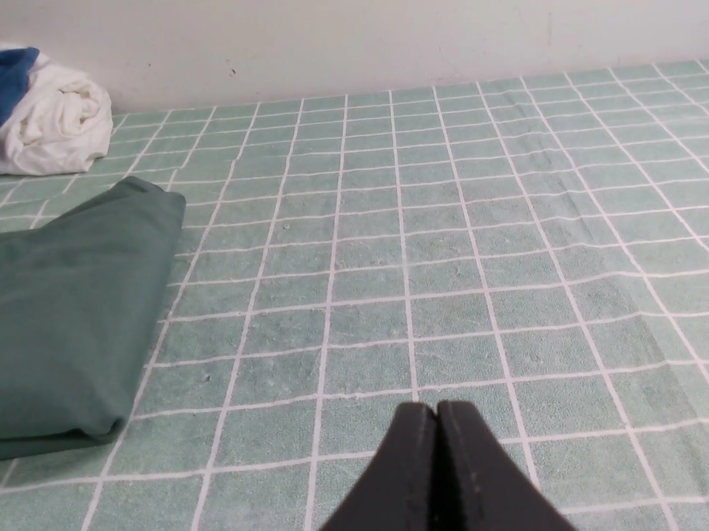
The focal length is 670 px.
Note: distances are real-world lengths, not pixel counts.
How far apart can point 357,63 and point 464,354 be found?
48.7cm

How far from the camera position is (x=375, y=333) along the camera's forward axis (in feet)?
1.28

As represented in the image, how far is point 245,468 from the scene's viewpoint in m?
0.32

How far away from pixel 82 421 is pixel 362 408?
12.9cm

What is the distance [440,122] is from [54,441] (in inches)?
18.24

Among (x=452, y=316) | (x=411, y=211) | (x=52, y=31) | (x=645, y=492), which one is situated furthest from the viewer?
(x=52, y=31)

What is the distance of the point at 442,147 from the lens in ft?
2.02

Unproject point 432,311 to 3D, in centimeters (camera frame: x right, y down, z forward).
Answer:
(4.7, 2.8, 40.2)

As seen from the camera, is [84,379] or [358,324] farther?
[358,324]

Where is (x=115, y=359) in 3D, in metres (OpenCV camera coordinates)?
(-0.119, 0.047, 0.349)

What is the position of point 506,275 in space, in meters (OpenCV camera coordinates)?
(0.097, 0.007, 0.423)

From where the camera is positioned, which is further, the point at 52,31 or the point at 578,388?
the point at 52,31

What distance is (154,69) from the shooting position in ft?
2.54

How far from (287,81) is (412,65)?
143mm

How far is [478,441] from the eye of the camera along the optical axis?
97 millimetres

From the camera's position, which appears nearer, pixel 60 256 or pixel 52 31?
pixel 60 256

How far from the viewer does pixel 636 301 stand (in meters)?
0.38

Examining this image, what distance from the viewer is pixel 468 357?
363 mm

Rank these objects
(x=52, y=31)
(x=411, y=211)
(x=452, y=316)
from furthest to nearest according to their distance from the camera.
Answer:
(x=52, y=31) → (x=411, y=211) → (x=452, y=316)

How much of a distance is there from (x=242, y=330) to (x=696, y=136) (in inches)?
17.00

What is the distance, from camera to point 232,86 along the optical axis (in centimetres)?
78.3

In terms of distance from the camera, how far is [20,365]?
0.33 m

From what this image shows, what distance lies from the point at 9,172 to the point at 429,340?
1.574 feet
